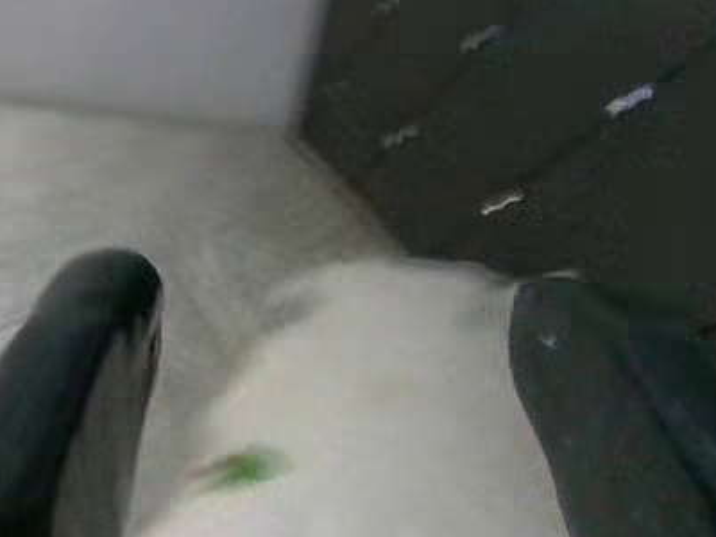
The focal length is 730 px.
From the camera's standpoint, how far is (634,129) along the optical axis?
779 mm

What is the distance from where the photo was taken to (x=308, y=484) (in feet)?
1.496

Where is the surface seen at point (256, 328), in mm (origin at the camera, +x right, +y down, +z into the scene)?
(-121, 71, 861)

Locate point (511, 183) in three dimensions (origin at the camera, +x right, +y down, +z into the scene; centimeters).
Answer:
(19.0, -10.6, 92.6)

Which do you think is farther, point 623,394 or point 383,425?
point 383,425

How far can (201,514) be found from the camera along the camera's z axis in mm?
449

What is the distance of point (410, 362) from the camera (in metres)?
0.575

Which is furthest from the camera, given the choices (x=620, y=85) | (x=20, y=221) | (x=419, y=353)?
(x=20, y=221)

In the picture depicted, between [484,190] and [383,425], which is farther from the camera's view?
[484,190]

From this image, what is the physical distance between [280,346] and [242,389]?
0.056 m

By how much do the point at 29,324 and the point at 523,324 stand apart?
0.213ft

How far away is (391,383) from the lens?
0.544 meters

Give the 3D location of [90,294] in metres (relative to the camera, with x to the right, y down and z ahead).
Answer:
(-0.032, 0.003, 0.084)

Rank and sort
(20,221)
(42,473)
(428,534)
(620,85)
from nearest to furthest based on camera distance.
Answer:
(42,473) < (428,534) < (620,85) < (20,221)

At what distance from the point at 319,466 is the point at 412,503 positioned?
63mm

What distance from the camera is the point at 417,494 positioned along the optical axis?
45.6cm

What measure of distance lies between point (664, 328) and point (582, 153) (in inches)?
31.24

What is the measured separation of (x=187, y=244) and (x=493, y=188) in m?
0.418

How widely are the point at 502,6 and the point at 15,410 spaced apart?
3.244 ft

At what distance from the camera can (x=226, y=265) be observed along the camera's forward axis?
976 millimetres

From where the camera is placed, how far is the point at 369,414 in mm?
513

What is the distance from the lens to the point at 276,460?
475 mm

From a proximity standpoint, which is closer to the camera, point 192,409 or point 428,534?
point 428,534
